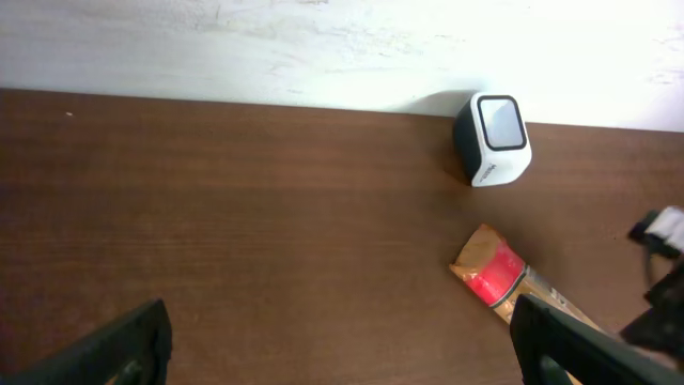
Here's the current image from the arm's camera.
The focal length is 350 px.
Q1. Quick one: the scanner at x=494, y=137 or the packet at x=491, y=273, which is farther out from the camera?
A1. It's the scanner.

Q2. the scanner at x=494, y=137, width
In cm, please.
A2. Maybe 10.2 cm.

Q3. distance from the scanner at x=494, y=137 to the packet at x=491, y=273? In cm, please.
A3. Straight line: 19.7 cm.

